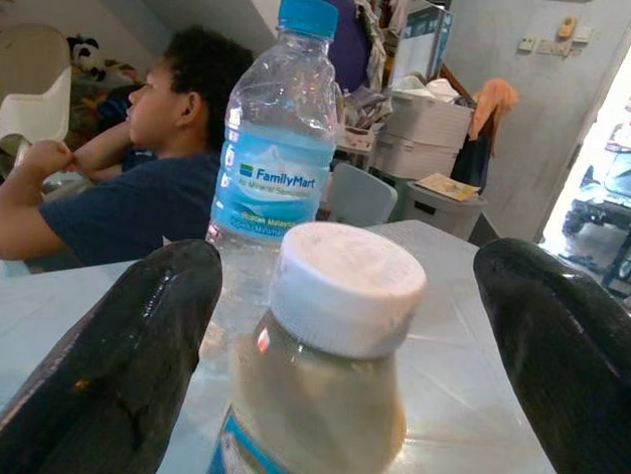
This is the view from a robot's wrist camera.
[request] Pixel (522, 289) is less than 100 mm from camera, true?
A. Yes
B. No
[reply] A.
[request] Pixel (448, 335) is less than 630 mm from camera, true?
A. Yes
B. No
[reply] A.
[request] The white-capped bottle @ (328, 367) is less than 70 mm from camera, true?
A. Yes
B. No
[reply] B.
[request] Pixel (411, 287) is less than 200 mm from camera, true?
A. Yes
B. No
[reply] A.
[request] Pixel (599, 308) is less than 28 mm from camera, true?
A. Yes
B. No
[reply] B.
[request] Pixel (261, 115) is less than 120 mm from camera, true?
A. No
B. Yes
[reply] A.
